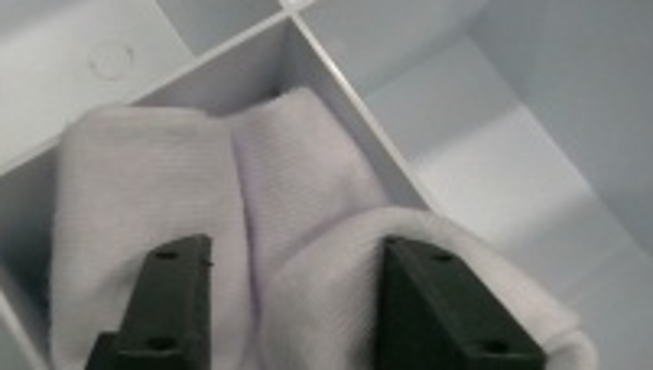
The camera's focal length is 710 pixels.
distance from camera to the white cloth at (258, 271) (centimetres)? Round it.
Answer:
12 centimetres
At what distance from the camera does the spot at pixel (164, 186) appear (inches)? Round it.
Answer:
5 inches
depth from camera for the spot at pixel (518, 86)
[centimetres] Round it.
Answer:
23 centimetres
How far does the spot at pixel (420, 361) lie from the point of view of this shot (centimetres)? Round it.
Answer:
9 centimetres
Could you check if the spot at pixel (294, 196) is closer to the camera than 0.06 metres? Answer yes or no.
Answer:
No
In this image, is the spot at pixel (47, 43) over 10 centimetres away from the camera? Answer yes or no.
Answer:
Yes
